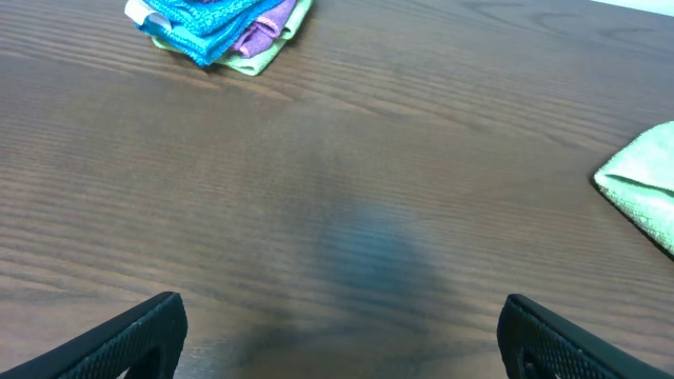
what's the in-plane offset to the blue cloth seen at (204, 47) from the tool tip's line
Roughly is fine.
10 centimetres left, 6 centimetres up
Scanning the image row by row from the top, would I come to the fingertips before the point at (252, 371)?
Yes
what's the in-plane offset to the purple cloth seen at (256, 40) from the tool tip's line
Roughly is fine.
7 centimetres left, 6 centimetres up
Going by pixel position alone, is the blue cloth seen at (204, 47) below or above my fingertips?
Above
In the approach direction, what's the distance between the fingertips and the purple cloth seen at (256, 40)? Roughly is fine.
25 centimetres
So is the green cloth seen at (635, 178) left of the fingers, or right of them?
Right
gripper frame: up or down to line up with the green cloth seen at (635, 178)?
Down
